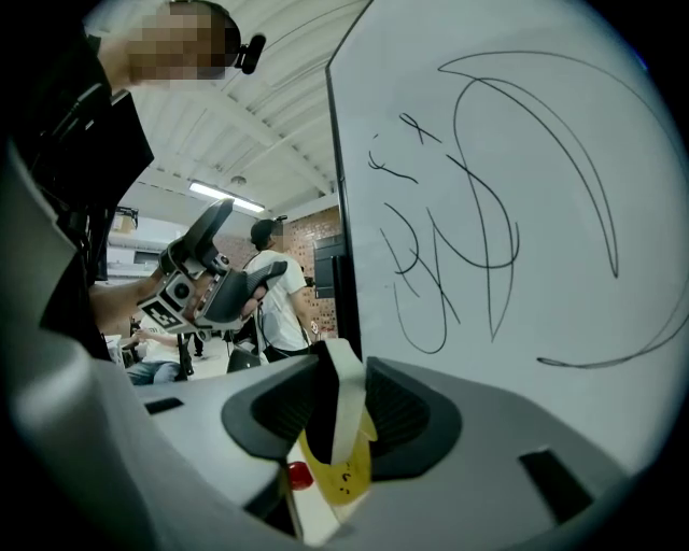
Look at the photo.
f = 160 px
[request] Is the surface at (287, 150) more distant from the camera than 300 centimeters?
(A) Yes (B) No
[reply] B
